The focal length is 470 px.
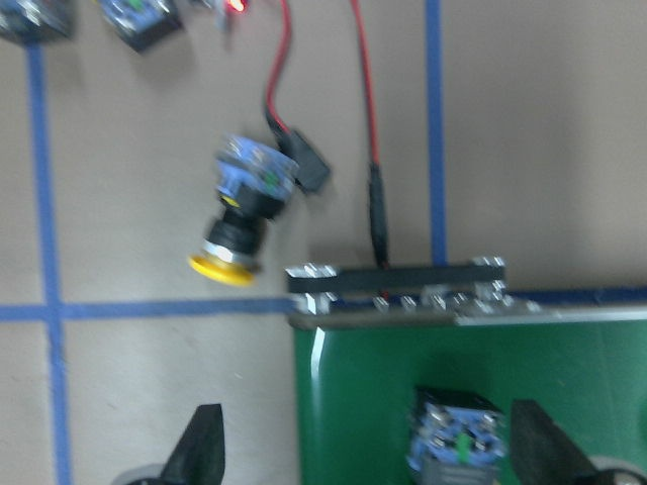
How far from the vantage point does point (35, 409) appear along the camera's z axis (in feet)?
0.933

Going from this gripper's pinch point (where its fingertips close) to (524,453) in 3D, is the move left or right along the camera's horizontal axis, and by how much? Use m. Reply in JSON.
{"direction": "right", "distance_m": 0.045}

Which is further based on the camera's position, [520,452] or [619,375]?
[619,375]

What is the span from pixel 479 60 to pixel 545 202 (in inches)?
3.94

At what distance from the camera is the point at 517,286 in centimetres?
30.3

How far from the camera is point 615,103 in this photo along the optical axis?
0.304m

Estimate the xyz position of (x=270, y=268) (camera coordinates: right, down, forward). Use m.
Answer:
(-0.035, 0.015, 0.292)

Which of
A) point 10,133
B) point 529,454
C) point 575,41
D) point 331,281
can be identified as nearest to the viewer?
point 529,454

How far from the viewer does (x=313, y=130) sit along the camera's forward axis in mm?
290

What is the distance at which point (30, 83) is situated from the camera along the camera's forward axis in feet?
0.908

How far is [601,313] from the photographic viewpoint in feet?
0.766

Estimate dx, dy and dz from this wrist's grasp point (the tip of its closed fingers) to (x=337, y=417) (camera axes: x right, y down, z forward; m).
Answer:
(-0.007, 0.026, 0.065)

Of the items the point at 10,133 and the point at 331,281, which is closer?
the point at 331,281

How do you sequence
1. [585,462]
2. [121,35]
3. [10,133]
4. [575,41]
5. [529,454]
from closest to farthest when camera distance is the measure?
[585,462] → [529,454] → [121,35] → [10,133] → [575,41]

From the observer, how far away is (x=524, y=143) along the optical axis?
300 mm

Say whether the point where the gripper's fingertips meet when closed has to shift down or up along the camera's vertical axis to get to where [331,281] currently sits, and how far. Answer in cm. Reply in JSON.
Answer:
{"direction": "up", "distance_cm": 4.0}

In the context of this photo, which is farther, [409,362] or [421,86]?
[421,86]

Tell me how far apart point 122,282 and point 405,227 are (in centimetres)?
17.7

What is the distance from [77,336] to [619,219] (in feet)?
1.154

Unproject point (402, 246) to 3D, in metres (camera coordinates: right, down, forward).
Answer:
(0.048, 0.001, 0.295)

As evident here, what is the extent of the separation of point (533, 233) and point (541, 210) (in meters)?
0.016

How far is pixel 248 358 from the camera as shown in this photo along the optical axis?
29.2 centimetres

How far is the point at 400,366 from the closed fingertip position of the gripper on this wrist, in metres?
0.070

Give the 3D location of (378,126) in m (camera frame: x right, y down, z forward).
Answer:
(0.033, -0.073, 0.292)

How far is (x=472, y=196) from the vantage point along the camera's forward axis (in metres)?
0.298

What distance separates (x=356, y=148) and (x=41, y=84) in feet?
0.628

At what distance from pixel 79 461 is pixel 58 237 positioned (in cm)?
13.8
